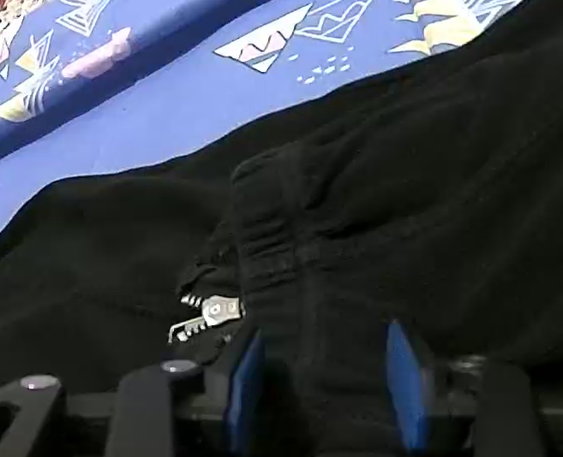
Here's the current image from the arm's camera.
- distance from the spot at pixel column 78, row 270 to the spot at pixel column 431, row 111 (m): 0.177
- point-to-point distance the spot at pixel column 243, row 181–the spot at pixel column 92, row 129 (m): 0.377
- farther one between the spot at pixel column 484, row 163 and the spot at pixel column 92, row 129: spot at pixel column 92, row 129
